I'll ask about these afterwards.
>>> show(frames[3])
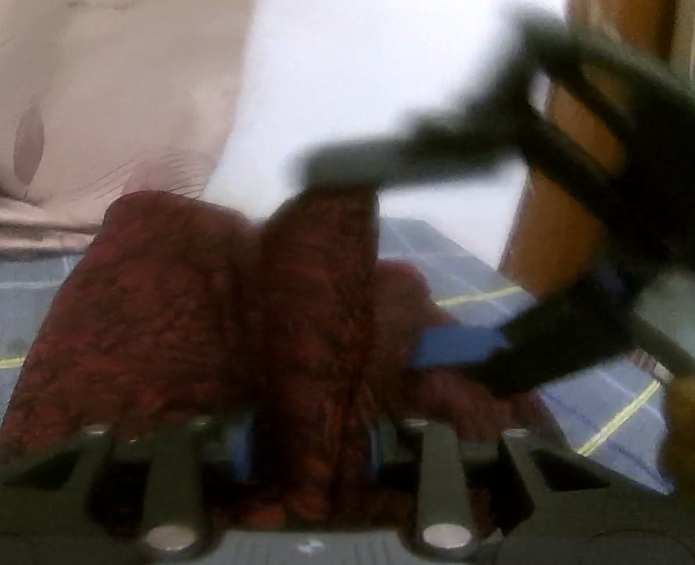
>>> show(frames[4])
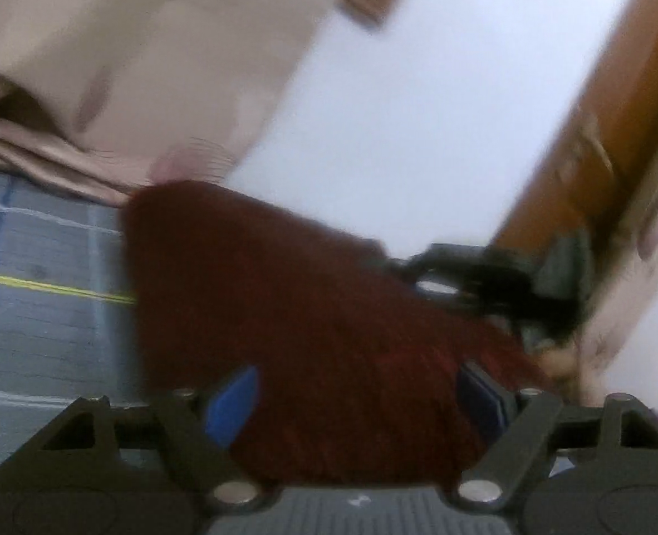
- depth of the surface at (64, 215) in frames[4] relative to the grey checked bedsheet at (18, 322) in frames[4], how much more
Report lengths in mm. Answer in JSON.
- {"value_mm": 131}
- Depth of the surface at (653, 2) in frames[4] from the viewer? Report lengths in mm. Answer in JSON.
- {"value_mm": 663}
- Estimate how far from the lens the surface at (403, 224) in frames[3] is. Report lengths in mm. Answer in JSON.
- {"value_mm": 746}
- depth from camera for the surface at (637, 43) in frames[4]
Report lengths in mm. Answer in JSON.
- {"value_mm": 713}
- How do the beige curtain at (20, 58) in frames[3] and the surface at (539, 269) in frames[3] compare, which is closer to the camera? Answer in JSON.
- {"value": "beige curtain at (20, 58) in frames[3]"}
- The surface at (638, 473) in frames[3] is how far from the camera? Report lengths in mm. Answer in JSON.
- {"value_mm": 353}
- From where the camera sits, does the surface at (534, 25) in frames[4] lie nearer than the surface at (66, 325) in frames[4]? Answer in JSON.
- {"value": false}
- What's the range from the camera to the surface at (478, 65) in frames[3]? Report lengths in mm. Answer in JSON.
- {"value_mm": 661}
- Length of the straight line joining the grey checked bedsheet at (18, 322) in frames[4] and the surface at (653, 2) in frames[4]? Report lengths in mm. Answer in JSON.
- {"value_mm": 1340}
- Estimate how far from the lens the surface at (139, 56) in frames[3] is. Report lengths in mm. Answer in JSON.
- {"value_mm": 395}
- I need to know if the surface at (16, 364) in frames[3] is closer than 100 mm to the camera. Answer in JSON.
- {"value": false}
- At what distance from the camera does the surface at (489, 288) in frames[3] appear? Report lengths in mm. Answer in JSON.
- {"value_mm": 636}
